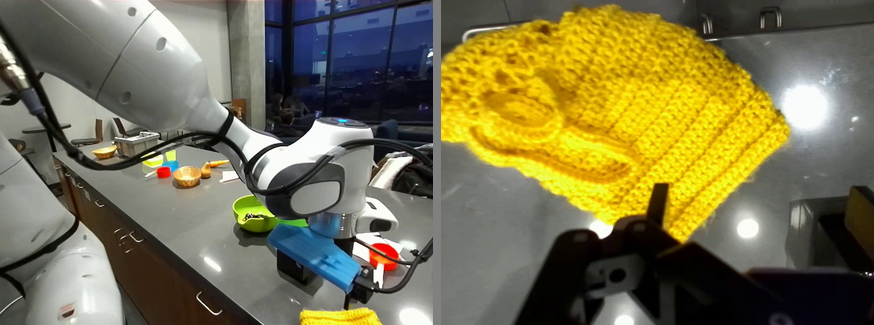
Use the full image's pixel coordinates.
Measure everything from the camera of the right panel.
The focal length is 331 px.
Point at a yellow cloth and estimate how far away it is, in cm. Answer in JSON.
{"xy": [644, 90], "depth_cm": 23.0}
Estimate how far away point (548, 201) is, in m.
0.297
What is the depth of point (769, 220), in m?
0.315
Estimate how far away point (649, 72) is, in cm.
22.6
